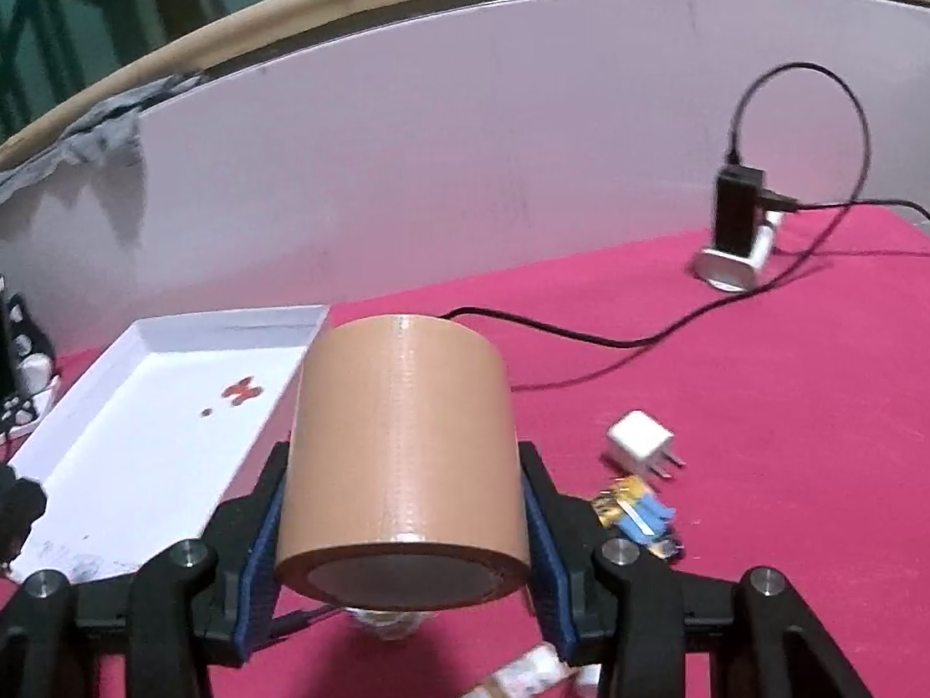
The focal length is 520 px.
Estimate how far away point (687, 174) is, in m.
0.431
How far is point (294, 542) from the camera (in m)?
0.078
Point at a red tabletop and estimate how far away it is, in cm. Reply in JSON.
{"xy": [827, 465], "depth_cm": 21.6}
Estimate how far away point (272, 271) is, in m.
0.507
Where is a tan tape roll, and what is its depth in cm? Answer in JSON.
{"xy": [401, 465], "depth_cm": 8.1}
